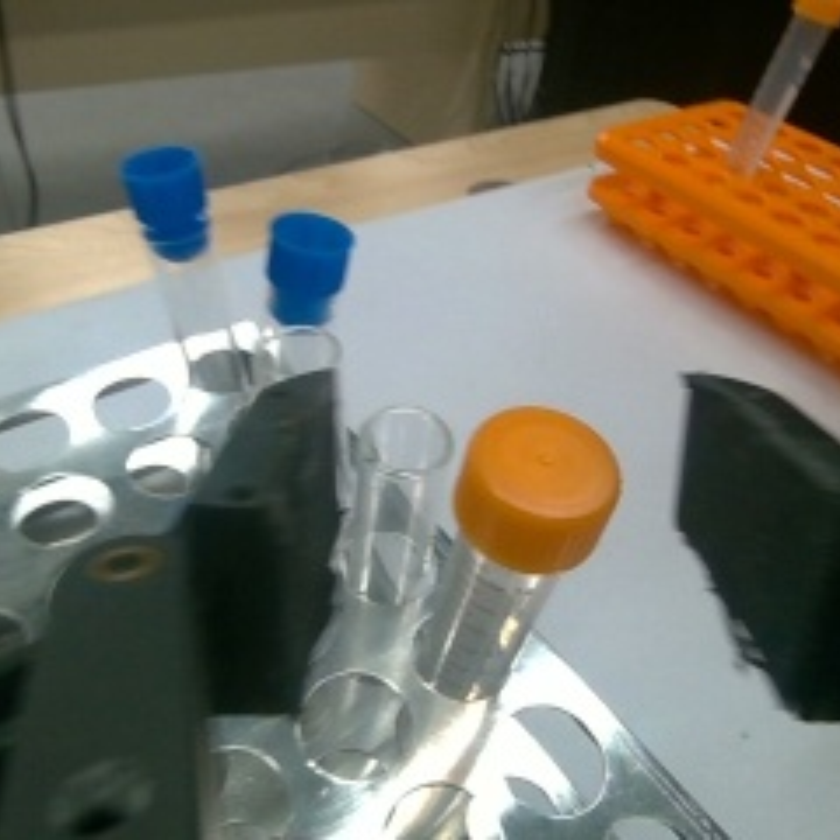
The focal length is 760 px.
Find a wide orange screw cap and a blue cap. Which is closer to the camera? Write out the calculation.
Wide orange screw cap: pixel (540, 474), depth ≈ 9.7 cm
Blue cap: pixel (313, 239), depth ≈ 14.3 cm
Comparison: 9.7 < 14.3
Answer: wide orange screw cap
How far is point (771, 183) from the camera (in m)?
0.375
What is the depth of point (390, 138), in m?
2.039
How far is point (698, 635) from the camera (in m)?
0.233
